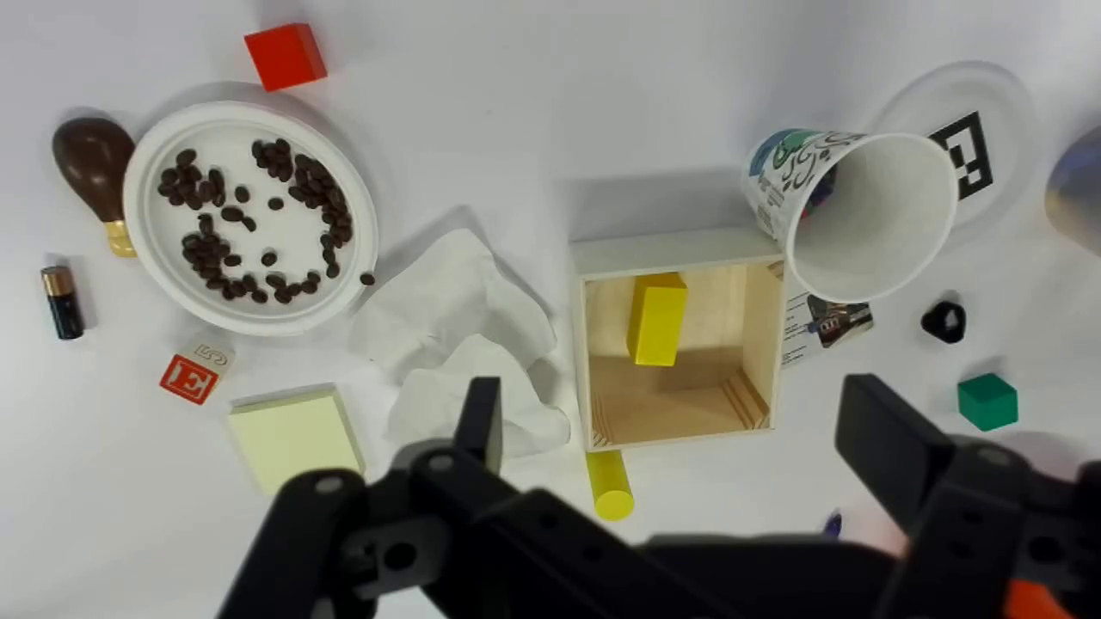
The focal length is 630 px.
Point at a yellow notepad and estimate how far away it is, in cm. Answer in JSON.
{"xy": [298, 433], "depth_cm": 47.9}
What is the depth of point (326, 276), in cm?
43.2
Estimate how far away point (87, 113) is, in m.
0.380
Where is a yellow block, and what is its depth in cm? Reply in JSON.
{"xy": [657, 322], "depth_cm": 42.7}
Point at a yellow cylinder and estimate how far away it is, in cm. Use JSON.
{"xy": [609, 487], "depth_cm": 46.1}
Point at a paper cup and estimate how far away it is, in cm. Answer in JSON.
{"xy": [869, 215], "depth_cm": 39.7}
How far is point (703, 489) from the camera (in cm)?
53.3
